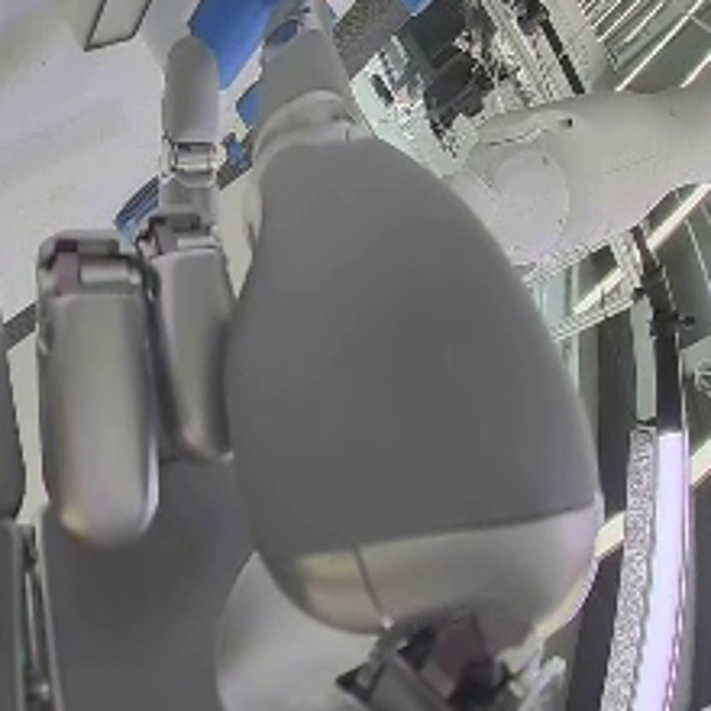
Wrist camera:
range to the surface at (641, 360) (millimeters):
2248
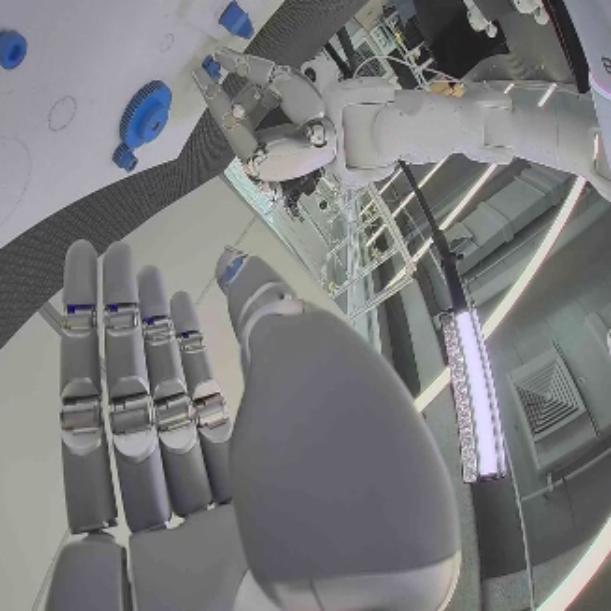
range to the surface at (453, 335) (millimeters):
641
